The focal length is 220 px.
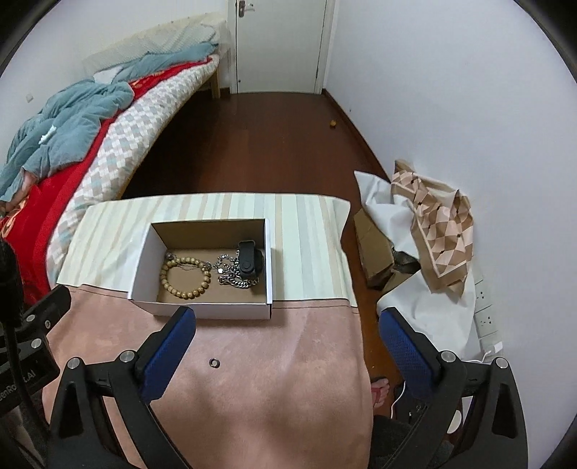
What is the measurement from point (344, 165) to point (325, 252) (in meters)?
1.037

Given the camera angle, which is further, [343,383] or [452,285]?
[452,285]

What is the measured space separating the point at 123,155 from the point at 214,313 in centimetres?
57.5

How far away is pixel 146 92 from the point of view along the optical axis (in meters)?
0.747

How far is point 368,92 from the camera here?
1.094 metres

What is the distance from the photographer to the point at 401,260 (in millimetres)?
666

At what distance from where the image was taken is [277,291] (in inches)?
12.45

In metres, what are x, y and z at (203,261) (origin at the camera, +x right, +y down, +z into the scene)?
(-0.128, 0.024, 0.327)

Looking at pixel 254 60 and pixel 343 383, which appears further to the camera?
pixel 254 60

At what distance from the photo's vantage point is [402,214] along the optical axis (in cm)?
69.9

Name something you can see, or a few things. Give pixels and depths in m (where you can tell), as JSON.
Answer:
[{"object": "silver chain", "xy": [231, 273]}, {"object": "tabletop", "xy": [289, 361], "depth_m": 0.263}, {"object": "black watch", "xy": [250, 262], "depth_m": 0.275}, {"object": "bead bracelet", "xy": [185, 277]}, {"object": "open cardboard box", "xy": [144, 301]}]

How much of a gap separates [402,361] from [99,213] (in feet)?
1.885

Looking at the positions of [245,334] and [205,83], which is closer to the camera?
[245,334]

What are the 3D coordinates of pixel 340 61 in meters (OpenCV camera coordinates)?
(0.451, -1.543, 1.355)

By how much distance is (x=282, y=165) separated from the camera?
117.4 cm

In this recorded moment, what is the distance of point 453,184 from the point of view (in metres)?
0.612

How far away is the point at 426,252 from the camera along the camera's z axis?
0.620 metres

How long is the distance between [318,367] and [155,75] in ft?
5.582
